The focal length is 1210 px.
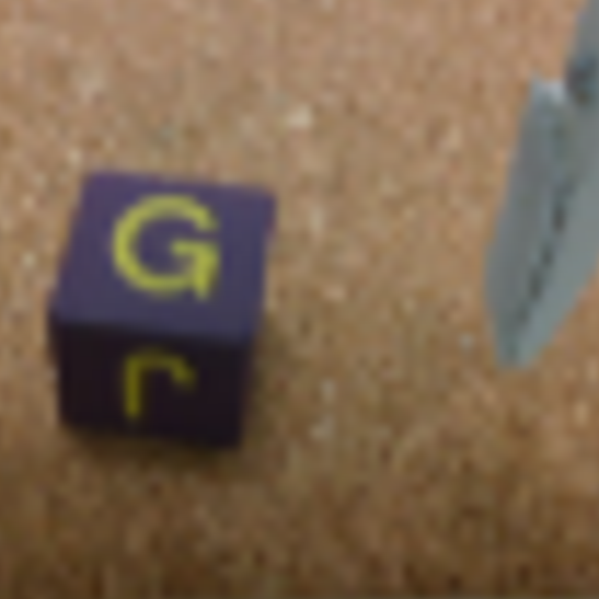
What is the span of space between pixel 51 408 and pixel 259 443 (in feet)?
0.13

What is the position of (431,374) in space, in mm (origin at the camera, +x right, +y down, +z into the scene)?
(26, 15, 241)

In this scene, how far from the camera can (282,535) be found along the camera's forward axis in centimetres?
21.7

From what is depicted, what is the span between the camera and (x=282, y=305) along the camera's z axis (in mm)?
248

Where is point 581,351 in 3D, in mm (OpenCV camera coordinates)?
(57, 10, 248)

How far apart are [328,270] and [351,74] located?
0.06 metres

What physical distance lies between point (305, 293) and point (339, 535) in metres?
0.06

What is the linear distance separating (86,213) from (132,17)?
10.6 cm

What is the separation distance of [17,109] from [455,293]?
10.8 cm

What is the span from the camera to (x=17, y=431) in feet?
0.74

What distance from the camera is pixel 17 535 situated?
21.3cm

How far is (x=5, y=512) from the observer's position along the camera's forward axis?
0.706ft

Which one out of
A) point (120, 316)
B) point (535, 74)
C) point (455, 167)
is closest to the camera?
point (120, 316)

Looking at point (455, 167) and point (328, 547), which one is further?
point (455, 167)

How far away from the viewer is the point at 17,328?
23.9cm

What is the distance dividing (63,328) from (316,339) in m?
0.06

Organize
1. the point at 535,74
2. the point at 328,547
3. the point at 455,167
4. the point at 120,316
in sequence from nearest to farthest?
the point at 120,316 < the point at 328,547 < the point at 455,167 < the point at 535,74

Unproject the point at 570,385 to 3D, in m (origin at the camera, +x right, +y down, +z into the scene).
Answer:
(0.053, 0.017, 0.243)

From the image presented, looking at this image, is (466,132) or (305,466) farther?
(466,132)

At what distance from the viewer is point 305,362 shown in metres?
0.24

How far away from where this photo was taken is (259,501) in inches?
8.71

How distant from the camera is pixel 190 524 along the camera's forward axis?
0.713 feet

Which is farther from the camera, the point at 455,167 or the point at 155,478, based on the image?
the point at 455,167
